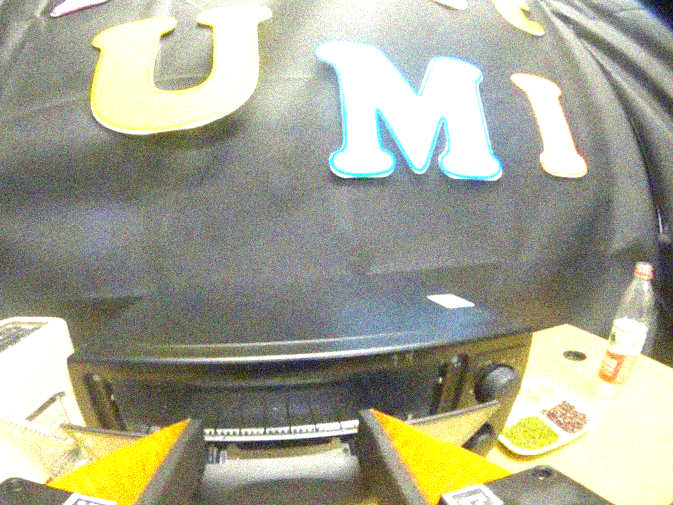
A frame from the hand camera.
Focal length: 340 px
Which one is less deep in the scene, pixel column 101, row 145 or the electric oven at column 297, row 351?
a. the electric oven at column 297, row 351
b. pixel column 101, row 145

a

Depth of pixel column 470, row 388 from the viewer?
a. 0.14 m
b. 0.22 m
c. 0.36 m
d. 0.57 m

b

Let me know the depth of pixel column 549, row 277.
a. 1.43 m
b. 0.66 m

b

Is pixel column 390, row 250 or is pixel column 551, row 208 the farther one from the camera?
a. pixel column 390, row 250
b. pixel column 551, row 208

b

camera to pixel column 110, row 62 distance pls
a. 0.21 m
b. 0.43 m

b

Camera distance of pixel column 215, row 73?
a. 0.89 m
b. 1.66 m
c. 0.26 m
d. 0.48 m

d

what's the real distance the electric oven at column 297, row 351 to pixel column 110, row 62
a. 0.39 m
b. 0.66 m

b

